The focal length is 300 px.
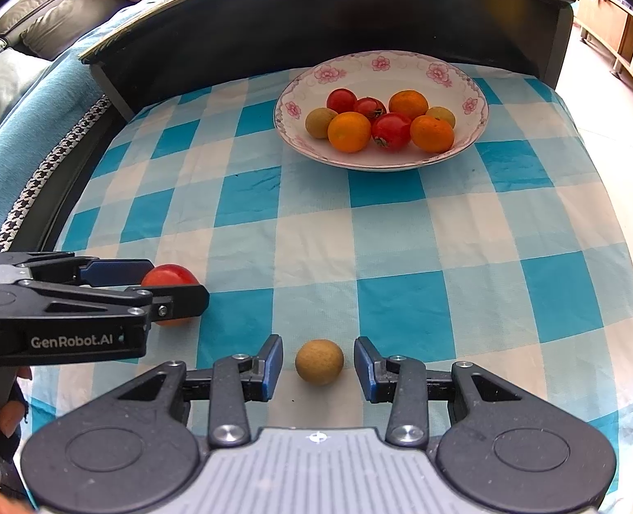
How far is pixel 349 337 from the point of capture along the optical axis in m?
0.175

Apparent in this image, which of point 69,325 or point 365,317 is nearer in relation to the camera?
point 69,325

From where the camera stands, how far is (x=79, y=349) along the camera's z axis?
0.258 ft

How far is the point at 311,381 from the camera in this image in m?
0.146

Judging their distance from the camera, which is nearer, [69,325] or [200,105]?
[69,325]

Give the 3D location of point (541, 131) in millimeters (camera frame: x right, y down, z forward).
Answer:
(205, -118, 206)

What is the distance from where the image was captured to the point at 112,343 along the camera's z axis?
91 mm

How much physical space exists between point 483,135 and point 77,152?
1.785 feet

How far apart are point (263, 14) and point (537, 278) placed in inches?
14.22

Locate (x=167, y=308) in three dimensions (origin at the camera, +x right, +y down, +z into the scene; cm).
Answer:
(-7.8, 2.6, 14.4)

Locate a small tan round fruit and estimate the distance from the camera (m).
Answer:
(318, 362), 0.137 m

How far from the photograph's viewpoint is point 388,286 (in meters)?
0.184

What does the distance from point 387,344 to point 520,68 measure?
1.166 feet

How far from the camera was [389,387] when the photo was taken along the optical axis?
92 millimetres

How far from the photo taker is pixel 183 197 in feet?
0.859

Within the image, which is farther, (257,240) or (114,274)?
(257,240)

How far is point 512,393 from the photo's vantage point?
0.064 m

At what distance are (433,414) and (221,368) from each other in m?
0.109
